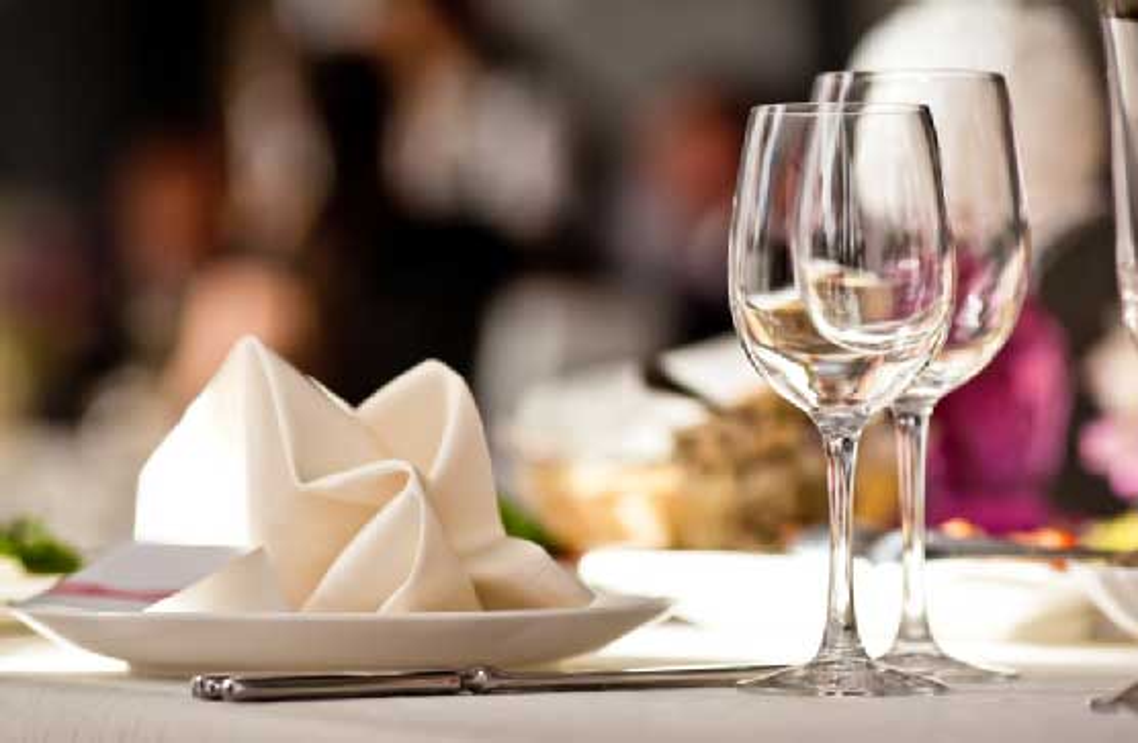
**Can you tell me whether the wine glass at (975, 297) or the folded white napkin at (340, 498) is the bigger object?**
The wine glass

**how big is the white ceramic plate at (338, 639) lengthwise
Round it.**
~21 cm

